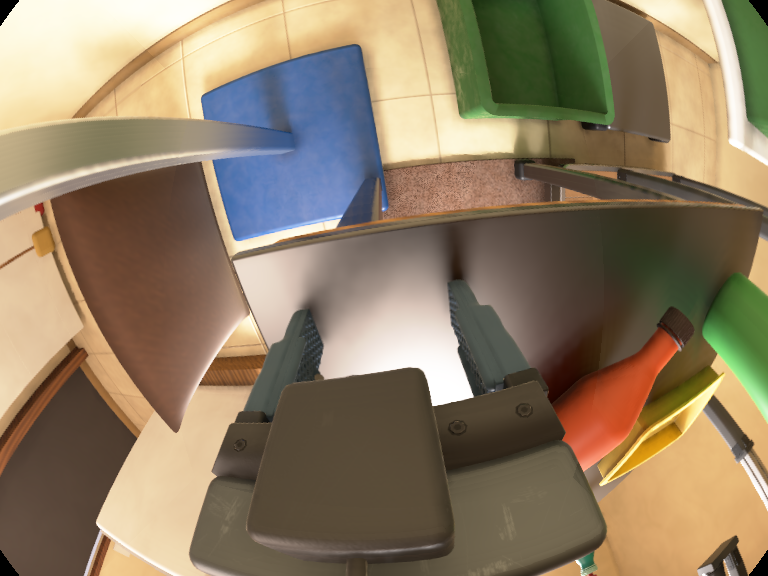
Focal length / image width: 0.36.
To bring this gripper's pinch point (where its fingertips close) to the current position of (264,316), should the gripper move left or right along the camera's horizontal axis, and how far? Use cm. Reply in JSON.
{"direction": "left", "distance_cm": 7.1}

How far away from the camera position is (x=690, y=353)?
0.659ft

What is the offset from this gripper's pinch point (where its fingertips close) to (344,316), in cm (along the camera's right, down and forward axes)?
(-2.1, 0.0, 0.1)

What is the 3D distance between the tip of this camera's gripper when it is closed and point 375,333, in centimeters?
1.3

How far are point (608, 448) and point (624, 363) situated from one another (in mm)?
67

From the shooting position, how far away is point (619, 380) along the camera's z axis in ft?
0.483

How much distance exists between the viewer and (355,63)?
634mm

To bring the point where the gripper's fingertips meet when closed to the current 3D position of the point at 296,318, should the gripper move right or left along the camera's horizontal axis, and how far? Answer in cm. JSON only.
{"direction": "left", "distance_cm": 4.5}

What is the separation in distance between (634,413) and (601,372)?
0.148 feet

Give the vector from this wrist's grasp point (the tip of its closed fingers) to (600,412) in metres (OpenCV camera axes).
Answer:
(0.156, 0.073, -0.013)

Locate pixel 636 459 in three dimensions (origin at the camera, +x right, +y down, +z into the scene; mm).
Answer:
(439, 298, 277)

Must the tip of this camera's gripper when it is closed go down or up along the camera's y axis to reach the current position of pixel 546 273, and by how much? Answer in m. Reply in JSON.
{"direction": "up", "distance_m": 0.025}

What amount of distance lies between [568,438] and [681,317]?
12.7 centimetres

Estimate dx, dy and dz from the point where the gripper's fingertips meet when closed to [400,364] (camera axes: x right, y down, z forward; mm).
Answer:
(12, 33, 18)

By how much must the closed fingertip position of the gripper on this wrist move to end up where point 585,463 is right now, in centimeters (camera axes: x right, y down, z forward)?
(15.6, 11.9, -1.2)

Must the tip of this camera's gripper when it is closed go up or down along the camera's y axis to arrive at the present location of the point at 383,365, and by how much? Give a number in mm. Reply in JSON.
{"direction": "down", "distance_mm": 34}

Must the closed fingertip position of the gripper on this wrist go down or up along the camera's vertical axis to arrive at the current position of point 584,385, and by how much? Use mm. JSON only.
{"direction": "down", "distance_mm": 60}

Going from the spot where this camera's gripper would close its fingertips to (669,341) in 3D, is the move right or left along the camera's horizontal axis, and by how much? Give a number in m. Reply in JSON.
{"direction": "right", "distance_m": 0.214}

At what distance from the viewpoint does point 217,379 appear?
3.752ft

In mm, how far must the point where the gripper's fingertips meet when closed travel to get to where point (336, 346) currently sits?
36
